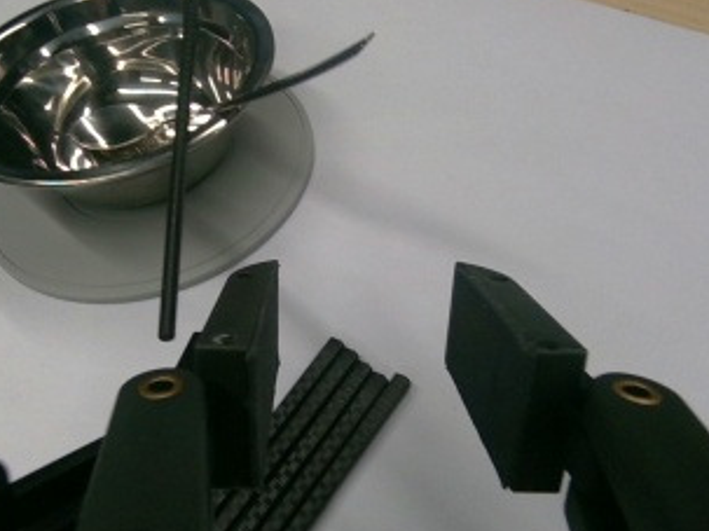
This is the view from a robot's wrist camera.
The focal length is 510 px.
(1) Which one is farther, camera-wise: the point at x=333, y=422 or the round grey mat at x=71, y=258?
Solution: The round grey mat at x=71, y=258.
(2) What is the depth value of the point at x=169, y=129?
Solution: Around 24 centimetres.
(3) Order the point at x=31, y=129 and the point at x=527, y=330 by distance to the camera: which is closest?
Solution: The point at x=527, y=330.
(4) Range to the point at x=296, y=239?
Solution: Around 21 centimetres.
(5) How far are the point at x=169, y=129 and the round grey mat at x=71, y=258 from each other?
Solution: Around 8 centimetres.
